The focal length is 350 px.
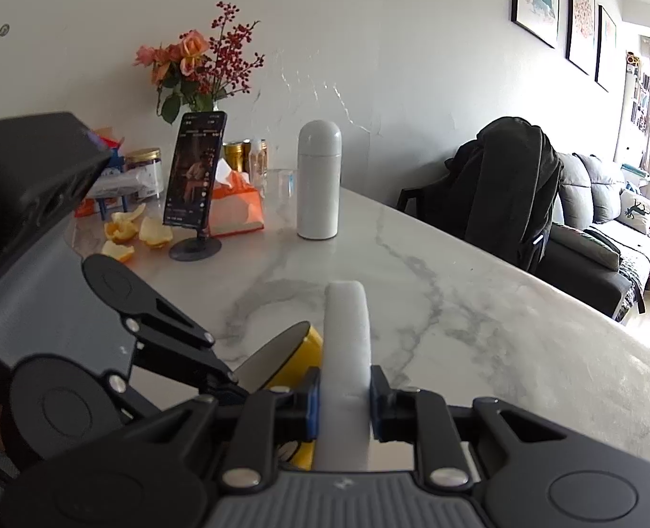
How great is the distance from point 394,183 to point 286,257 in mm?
834

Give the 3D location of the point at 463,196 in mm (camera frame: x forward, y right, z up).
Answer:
(1034, 429, 215)

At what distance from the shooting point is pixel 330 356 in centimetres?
12.3

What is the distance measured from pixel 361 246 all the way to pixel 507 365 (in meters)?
0.294

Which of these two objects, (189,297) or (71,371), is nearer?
(71,371)

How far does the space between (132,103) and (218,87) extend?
20.1 centimetres

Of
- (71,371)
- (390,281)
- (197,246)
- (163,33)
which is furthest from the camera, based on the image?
(163,33)

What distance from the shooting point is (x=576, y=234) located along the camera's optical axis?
101.9 cm

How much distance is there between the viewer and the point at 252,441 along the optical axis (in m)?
0.064

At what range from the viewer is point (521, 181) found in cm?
90.3

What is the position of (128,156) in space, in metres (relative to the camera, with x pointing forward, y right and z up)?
(0.670, -0.433, 0.242)

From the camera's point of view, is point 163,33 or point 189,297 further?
point 163,33

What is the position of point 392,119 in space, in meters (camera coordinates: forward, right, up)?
(1.111, 0.222, 0.489)

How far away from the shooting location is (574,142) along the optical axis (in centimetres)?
198.0

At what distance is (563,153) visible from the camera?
5.924ft

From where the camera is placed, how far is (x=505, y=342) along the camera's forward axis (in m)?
0.338

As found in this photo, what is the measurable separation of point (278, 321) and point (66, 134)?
29.7 cm

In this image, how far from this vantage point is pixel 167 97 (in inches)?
24.33

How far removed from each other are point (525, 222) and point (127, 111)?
1.055 meters

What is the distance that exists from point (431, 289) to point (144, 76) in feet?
2.417

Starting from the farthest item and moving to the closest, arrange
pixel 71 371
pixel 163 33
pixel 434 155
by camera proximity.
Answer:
1. pixel 434 155
2. pixel 163 33
3. pixel 71 371

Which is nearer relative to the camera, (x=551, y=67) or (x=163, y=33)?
(x=163, y=33)

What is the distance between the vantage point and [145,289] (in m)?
0.169
